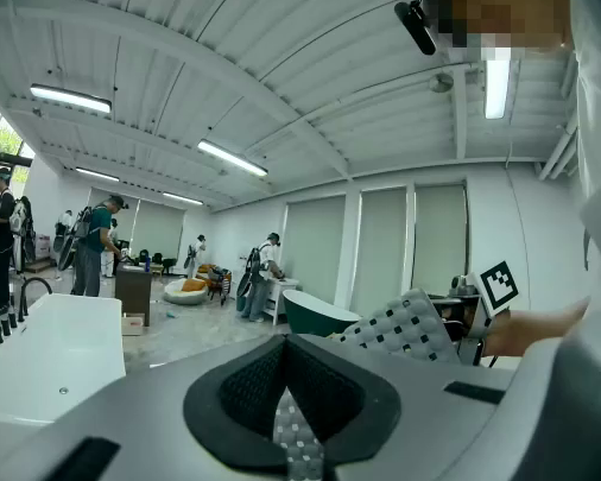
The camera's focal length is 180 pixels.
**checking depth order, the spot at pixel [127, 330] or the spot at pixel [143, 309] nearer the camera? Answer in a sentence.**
It's the spot at pixel [127, 330].

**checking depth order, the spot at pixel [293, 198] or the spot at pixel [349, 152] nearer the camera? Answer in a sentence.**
It's the spot at pixel [349, 152].

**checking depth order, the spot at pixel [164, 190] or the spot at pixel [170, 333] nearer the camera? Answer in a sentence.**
It's the spot at pixel [170, 333].

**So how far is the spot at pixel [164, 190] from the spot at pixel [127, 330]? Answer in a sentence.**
It comes to 3.80 m.

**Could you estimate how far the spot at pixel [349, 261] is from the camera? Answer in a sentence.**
The spot at pixel [349, 261] sits about 3.01 m away.

